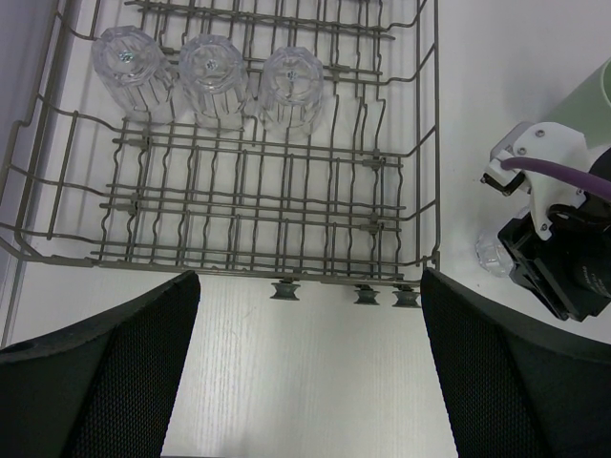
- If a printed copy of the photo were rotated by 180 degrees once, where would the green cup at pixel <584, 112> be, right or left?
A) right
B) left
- B
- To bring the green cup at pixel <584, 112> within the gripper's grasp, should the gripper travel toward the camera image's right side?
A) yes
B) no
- A
